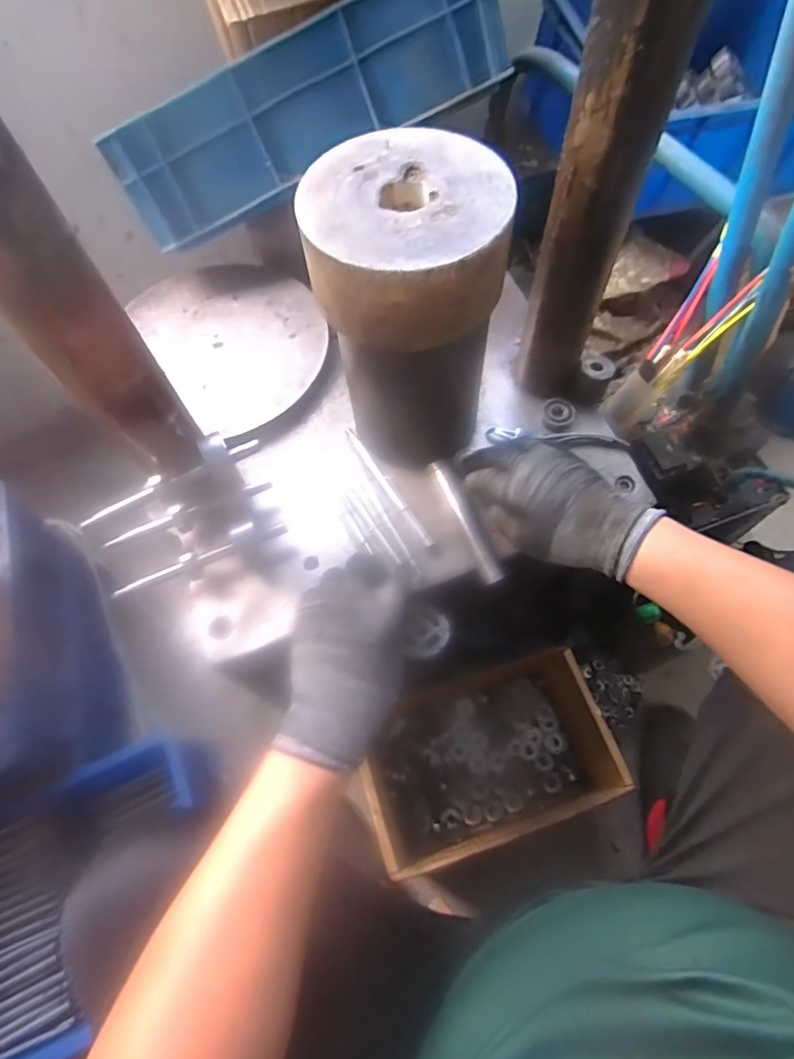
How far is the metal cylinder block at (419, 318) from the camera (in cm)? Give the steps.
Endpoints: (434, 128), (385, 461)
Physical size ≈ 29.2 cm
Size in pixels = √((434 - 385)² + (461 - 128)²) = 337 px
Focal length ≈ 540 px
Depth = focal length · physical size / size in pixels = 540 · 29.2 / 337 = 46.8 cm
